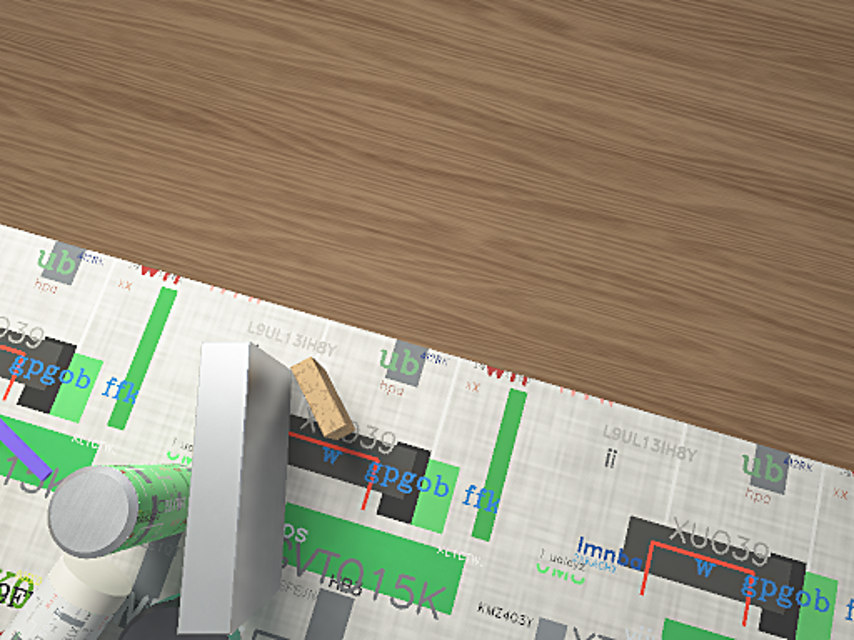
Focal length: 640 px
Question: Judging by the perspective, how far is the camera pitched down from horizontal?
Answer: 78°

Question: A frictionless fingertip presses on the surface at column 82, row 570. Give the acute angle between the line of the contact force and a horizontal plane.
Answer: 1°

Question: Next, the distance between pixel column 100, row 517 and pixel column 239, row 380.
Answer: 0.110 m

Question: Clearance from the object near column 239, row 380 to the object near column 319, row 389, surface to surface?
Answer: 0.013 m

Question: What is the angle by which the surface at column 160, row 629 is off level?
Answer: 0°

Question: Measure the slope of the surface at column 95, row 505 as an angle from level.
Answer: 0°

